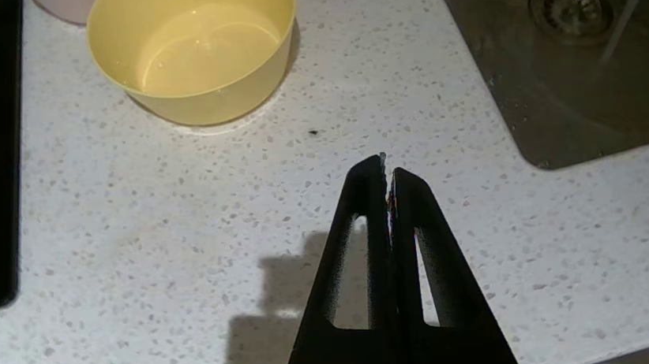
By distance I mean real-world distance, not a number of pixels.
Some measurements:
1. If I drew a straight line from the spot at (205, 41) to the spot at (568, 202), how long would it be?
0.251 m
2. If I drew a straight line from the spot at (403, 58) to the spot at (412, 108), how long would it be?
0.037 m
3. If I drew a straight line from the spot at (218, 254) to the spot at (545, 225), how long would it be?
0.186 m
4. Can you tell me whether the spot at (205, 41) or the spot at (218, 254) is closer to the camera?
The spot at (218, 254)
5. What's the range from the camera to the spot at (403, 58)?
0.341 m
